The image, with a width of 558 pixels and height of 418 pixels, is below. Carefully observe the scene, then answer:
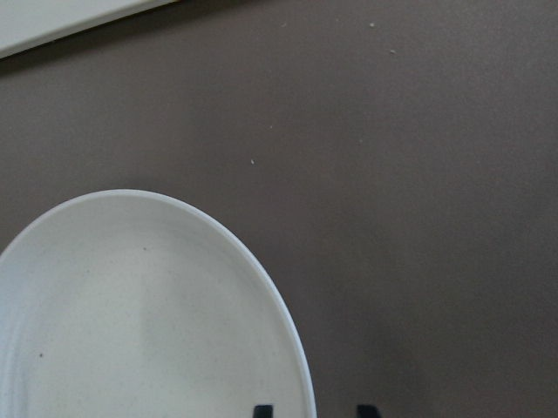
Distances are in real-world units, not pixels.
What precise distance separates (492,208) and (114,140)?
203 mm

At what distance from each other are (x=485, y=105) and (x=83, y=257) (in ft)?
0.692

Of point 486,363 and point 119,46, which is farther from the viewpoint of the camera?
point 119,46

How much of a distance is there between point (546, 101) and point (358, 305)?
4.61 inches

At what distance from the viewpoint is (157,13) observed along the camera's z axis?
244 mm

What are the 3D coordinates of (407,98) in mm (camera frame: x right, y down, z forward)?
(59, -51, 187)

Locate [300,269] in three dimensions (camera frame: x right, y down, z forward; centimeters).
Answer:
(1.0, 2.9, 18.9)

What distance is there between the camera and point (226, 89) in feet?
0.719

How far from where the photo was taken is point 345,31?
0.203m

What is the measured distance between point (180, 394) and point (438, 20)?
0.216 m

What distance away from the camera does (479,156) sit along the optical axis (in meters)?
0.173

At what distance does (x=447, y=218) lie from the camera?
17.3 centimetres

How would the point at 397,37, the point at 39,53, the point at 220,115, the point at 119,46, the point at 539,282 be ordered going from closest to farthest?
the point at 539,282, the point at 397,37, the point at 220,115, the point at 119,46, the point at 39,53

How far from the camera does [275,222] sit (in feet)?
0.647

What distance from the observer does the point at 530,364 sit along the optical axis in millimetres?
154

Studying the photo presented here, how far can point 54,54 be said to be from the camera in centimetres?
26.7

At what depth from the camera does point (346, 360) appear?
0.575 ft

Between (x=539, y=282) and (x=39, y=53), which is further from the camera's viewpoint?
(x=39, y=53)

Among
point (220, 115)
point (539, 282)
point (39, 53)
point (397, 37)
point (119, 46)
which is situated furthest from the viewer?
point (39, 53)

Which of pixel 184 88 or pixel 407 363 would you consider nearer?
pixel 407 363

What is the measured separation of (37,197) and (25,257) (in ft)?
0.173

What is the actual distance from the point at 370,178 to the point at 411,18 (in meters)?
0.081

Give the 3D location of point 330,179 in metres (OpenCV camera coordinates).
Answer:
(0.024, -0.013, 0.192)
